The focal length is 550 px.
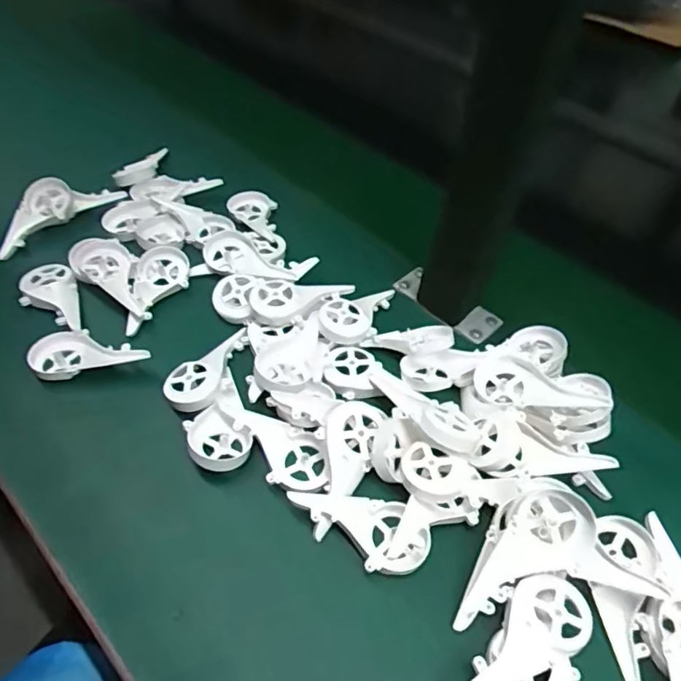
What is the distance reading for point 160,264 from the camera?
0.504 metres

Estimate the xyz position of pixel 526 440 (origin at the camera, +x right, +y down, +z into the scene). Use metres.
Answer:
(0.135, 0.073, 0.399)

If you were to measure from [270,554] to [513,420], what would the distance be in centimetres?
19.2

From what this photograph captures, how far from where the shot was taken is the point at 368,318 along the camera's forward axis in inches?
18.28

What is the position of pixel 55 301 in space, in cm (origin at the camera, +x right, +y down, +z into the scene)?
(-24.0, -3.3, 46.2)

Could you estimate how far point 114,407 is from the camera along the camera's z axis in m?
0.411

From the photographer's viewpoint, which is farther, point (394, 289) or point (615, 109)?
point (615, 109)

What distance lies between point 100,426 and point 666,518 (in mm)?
420

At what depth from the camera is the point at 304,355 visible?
43.9cm

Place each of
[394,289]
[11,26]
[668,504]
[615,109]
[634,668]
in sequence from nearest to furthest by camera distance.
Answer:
[634,668]
[668,504]
[394,289]
[11,26]
[615,109]

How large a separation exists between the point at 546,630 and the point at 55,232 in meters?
0.523

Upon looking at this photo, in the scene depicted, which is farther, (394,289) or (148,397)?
(394,289)

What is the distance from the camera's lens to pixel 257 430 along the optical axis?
396mm

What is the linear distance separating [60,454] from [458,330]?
0.332m

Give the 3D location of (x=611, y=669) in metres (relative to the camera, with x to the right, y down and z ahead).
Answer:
(0.157, 0.191, 0.318)

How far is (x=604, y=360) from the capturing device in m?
0.528

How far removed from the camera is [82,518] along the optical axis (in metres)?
0.363

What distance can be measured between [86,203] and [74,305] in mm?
134

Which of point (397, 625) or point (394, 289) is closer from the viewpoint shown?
point (397, 625)

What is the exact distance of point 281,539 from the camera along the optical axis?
0.364m

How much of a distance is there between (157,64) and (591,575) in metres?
1.312

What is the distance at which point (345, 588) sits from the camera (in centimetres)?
34.5

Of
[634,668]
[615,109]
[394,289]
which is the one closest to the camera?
[634,668]
